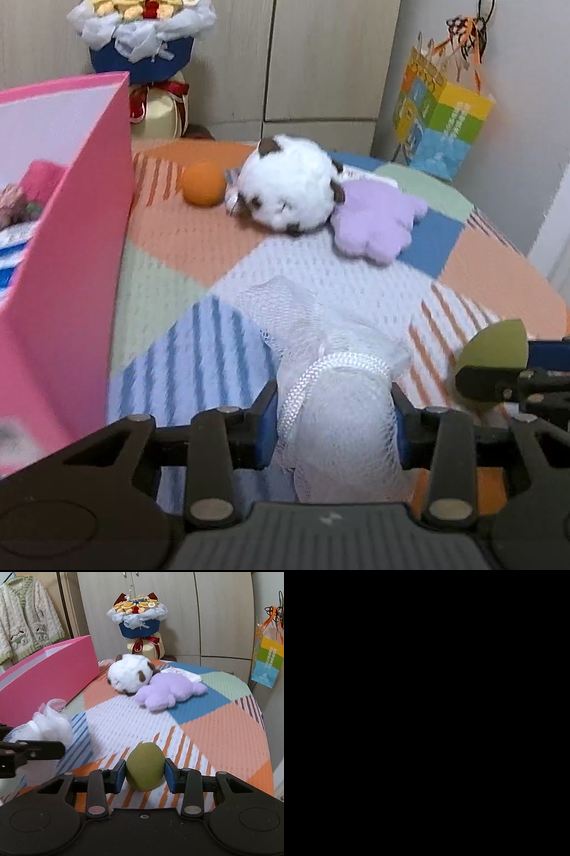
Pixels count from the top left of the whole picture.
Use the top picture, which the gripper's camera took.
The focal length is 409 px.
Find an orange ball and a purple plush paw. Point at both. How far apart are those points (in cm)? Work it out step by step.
Orange ball: at (204, 184), depth ≈ 32.3 cm
Purple plush paw: at (376, 222), depth ≈ 29.8 cm
Offset in the image plane ≈ 14.5 cm
Depth offset = 32.3 − 29.8 = 2.5 cm
Straight-line distance = √(offset in the image plane² + depth offset²) = √(14.5² + 2.5²) = 14.7 cm
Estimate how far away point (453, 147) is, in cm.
72.4
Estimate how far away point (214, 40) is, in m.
0.783
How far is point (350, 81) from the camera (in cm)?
99.5
